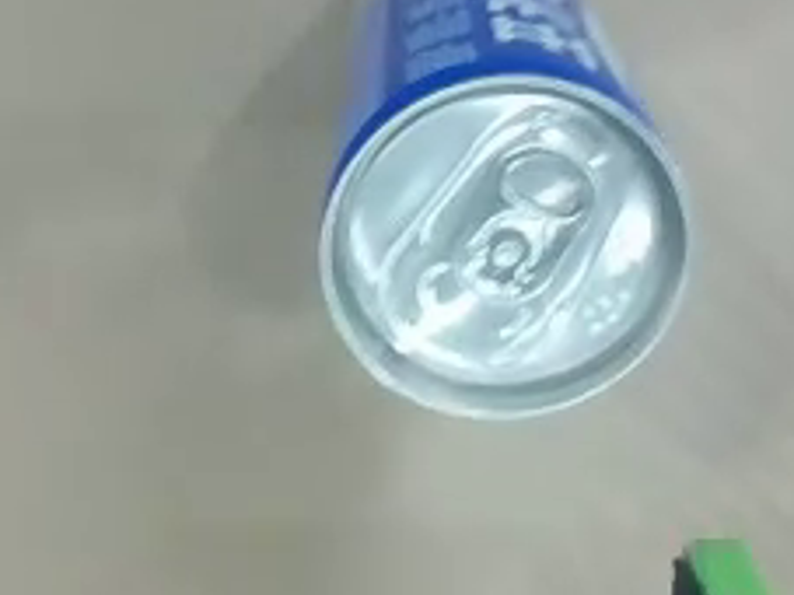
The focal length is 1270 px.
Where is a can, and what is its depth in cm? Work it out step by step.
Position in the image: (508, 218)
Opposite edges: (344, 140), (685, 200)
Span in the image = √((685 - 344)² + (200 - 140)²) = 346 px
True span ≈ 4.8 cm
Distance from the camera = focal length × true span / span in the image = 1270 × 4.8 / 346 = 17.6 cm
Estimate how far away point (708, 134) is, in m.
0.294
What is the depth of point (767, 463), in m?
0.329
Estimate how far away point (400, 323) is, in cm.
18.2
